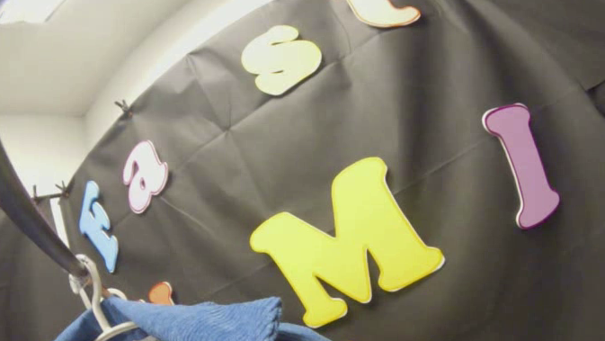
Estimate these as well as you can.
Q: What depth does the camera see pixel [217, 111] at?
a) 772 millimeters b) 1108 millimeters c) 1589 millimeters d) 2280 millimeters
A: a)
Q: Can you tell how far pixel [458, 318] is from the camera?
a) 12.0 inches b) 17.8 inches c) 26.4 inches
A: b)
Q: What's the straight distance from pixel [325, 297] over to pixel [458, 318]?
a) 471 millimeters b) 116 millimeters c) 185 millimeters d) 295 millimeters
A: d)
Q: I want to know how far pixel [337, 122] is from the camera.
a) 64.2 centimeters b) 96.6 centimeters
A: a)
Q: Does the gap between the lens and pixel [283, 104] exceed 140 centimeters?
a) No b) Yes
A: a)
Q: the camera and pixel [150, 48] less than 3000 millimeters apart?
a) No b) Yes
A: b)
